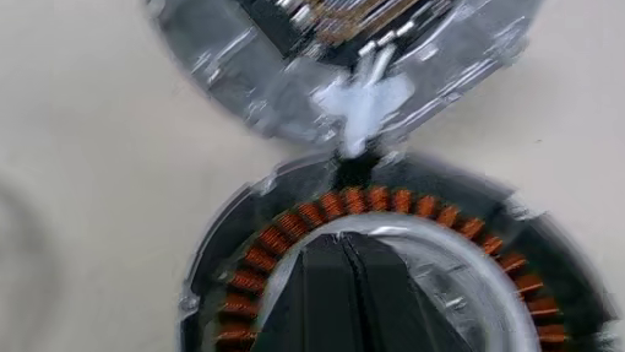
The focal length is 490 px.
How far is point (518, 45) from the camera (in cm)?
11.6
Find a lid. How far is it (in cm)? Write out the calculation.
Position in the image: (333, 20)
Edge pixels: (157, 27), (527, 27)
Size in pixels = 527 − 157 = 370 px
Physical size ≈ 8.5 cm
Depth = focal length × physical size ÷ size in pixels = 490 × 8.5 ÷ 370 = 11.3 cm
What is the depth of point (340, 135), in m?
0.119
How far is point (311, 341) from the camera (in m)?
0.062
